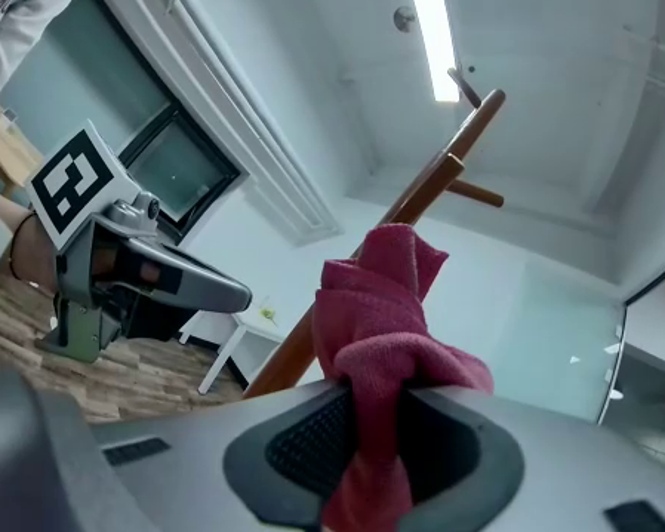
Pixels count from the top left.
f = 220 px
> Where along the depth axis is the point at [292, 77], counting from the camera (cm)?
194.0 cm
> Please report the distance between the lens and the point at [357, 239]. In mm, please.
2495 mm
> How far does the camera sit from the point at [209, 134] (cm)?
169.6 cm
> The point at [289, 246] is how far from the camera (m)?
2.721 m
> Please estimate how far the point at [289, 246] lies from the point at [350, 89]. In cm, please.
187.9 cm
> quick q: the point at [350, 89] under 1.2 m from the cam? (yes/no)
no
